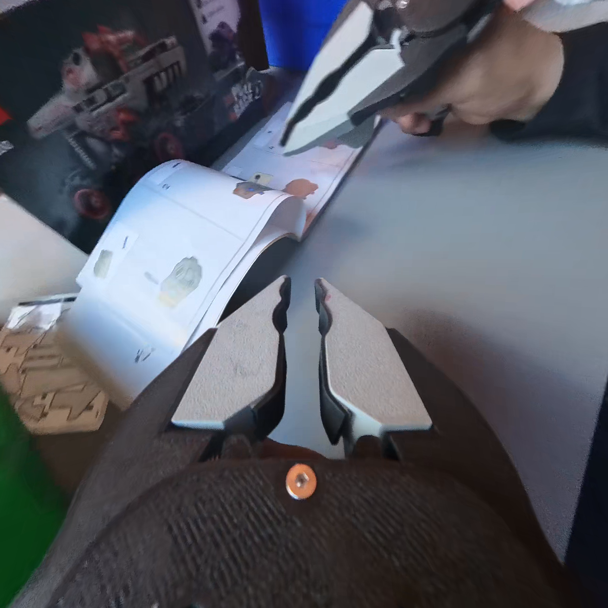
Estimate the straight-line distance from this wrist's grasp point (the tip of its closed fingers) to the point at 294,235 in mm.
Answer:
66

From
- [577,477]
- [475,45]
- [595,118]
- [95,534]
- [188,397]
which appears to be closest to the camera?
[95,534]

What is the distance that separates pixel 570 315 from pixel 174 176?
308mm

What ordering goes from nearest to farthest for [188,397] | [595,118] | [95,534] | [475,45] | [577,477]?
[95,534] → [188,397] → [577,477] → [475,45] → [595,118]

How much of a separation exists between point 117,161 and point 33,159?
53 millimetres

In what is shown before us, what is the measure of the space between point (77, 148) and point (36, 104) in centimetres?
2.9

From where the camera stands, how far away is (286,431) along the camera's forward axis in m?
0.158

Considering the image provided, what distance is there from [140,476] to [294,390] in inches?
4.70

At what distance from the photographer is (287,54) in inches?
14.22

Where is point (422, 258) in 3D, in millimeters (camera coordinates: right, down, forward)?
(94, -36, 203)

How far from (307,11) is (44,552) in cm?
51.8

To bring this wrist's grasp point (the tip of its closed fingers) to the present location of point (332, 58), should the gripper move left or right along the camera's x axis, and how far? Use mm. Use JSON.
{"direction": "right", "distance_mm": 21}

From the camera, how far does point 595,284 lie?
0.580 ft

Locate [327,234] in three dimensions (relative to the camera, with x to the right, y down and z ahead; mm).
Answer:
(21, -61, 225)

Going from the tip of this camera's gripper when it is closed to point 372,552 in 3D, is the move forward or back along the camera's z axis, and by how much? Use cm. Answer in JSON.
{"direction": "back", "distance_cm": 11.1}

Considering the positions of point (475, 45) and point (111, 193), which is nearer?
point (475, 45)

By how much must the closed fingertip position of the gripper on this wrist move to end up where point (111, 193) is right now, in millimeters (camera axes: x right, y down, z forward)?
(-166, -80, 68)

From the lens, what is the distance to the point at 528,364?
15.9 centimetres

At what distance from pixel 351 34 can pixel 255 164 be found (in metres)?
0.138

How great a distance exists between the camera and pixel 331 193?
0.245m

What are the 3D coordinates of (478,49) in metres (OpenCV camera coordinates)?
(0.114, -0.167, 0.167)

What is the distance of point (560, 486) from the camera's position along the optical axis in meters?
0.131

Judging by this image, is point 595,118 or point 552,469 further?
point 595,118

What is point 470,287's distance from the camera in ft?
0.613

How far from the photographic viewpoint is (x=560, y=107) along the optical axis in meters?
0.203

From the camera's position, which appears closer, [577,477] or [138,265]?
[577,477]

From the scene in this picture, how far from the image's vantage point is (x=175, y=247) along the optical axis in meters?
0.190
